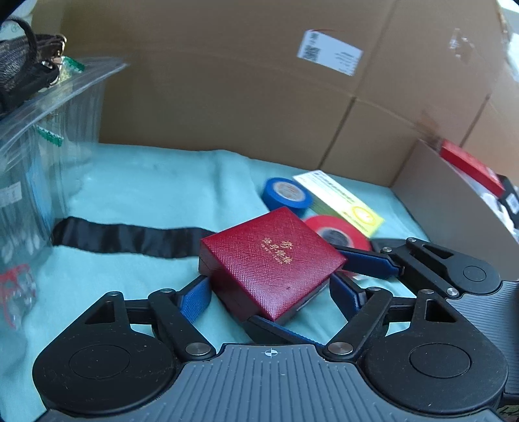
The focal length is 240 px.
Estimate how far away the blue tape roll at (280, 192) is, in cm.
27.9
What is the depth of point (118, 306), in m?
0.079
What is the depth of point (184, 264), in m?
0.175
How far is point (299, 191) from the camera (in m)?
0.282
